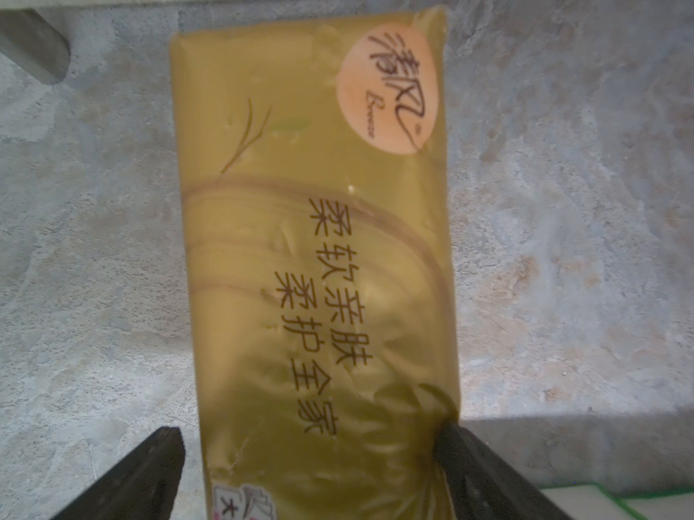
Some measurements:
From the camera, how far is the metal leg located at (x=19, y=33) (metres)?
about 0.127m
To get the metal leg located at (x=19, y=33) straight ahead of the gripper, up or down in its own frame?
up
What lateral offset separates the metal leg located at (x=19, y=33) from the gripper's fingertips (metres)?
0.128m left
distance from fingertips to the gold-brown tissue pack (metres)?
about 0.089m
